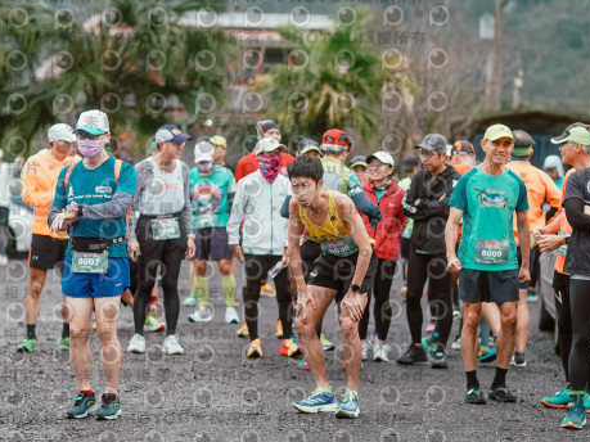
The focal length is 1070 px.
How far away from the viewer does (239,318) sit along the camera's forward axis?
44.1 ft

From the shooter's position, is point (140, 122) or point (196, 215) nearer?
point (196, 215)

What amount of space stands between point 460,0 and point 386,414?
64.1m

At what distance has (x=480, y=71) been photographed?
172ft

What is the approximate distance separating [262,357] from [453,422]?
3235 millimetres

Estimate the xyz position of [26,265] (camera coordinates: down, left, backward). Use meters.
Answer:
(0.89, 5.42, -21.57)

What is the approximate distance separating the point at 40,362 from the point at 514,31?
69258 millimetres

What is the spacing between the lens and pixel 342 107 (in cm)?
3007

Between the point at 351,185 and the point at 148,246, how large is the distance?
2.76m

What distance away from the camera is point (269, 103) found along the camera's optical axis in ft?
105

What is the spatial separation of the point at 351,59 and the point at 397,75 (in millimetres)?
2578

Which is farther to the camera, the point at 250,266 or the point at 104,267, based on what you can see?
the point at 250,266

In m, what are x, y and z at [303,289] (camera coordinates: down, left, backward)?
(0.49, -0.06, -7.53)

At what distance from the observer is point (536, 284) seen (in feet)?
54.4

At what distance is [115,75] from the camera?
28.4m

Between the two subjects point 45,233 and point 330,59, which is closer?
point 45,233

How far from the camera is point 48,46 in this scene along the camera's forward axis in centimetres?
2777

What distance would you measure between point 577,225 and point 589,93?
66388 millimetres

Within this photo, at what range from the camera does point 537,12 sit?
78200mm

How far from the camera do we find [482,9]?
7259 cm

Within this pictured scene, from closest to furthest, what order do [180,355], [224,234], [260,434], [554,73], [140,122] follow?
[260,434] → [180,355] → [224,234] → [140,122] → [554,73]

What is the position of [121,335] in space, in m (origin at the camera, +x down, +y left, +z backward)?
(1.23, 1.86, -11.47)

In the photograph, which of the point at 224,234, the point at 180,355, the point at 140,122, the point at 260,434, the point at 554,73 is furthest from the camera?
the point at 554,73
